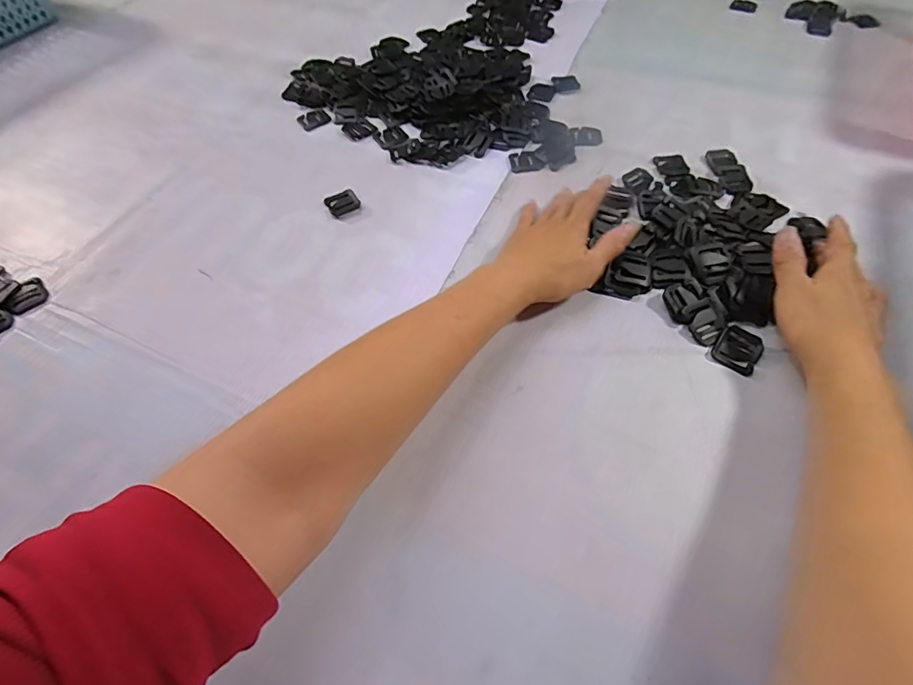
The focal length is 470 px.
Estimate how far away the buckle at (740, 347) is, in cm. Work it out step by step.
Edge pixels: (717, 339), (759, 360)
Actual size ≈ 3.6 cm
Apparent size = √((759 - 717)² + (360 - 339)²) = 47 px
Depth = focal length × actual size / apparent size = 470 × 3.6 / 47 = 36.0 cm
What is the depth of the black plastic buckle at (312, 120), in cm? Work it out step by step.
Edge pixels: (300, 125), (327, 113)
Actual size ≈ 3.5 cm
Apparent size = √((327 - 300)² + (125 - 113)²) = 30 px
Depth = focal length × actual size / apparent size = 470 × 3.5 / 30 = 54.8 cm
